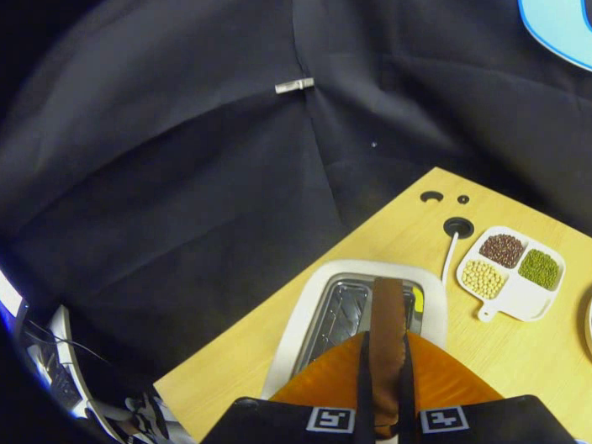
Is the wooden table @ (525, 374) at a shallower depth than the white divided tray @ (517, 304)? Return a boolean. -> true
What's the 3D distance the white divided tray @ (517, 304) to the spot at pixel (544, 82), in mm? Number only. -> 430
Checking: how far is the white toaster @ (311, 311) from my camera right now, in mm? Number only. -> 215
